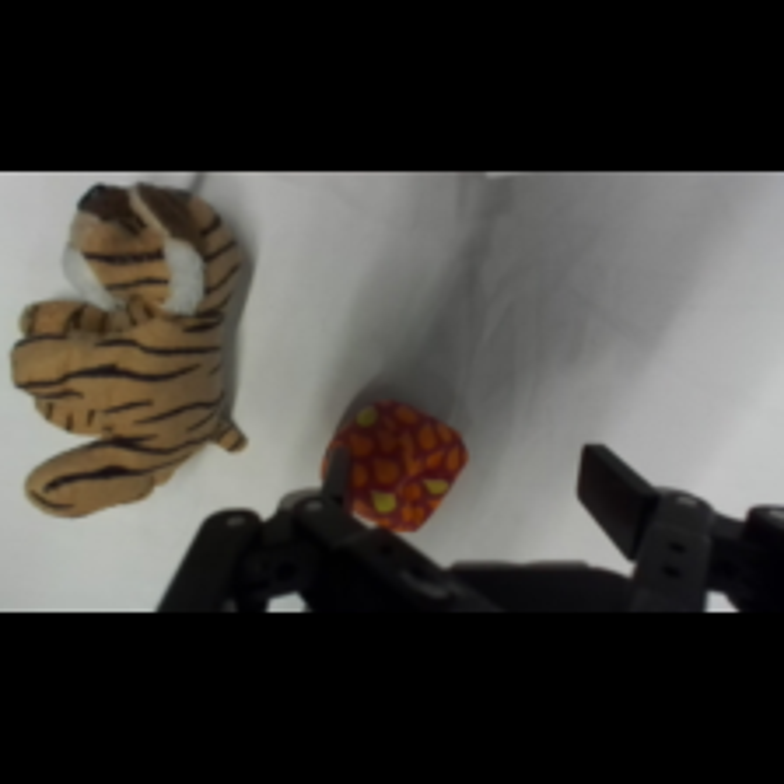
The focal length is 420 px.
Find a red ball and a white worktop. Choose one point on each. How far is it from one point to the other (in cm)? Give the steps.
Red ball: pixel (393, 463), depth ≈ 18.3 cm
White worktop: pixel (579, 299), depth ≈ 21.9 cm
Difference across the image ≈ 12.5 cm
Depth difference = 21.9 - 18.3 = 3.6 cm
Distance = √(difference across the image² + depth difference²) = √(12.5² + 3.6²) = 13.0 cm
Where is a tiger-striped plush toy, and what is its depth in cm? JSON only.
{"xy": [131, 376], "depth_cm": 16.4}
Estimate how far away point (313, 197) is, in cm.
20.0
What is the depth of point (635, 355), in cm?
22.9
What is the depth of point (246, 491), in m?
0.245
